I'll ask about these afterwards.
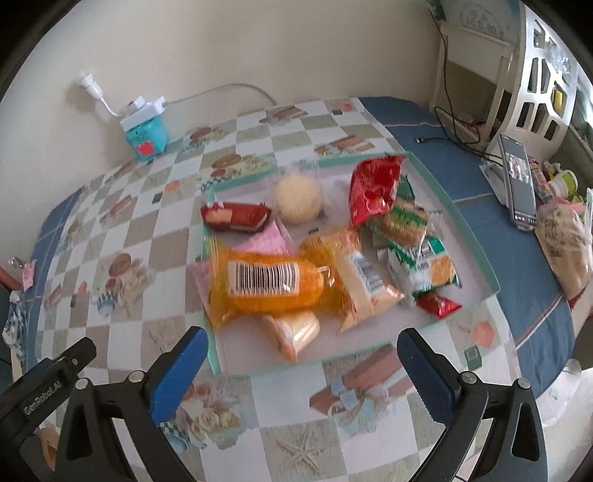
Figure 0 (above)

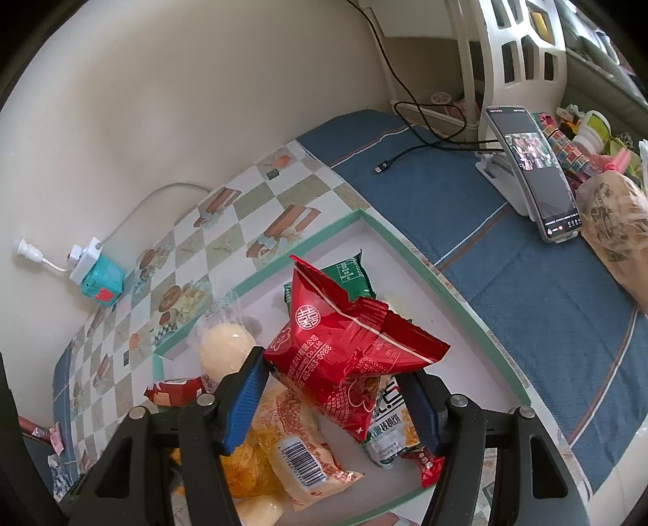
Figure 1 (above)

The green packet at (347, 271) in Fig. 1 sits 20.8 cm from the camera.
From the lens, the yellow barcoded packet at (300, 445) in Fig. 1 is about 13.6 cm away.
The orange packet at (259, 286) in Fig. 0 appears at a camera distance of 15.4 cm.
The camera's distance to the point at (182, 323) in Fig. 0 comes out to 21.4 cm.
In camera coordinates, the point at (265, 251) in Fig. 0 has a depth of 19.9 cm.
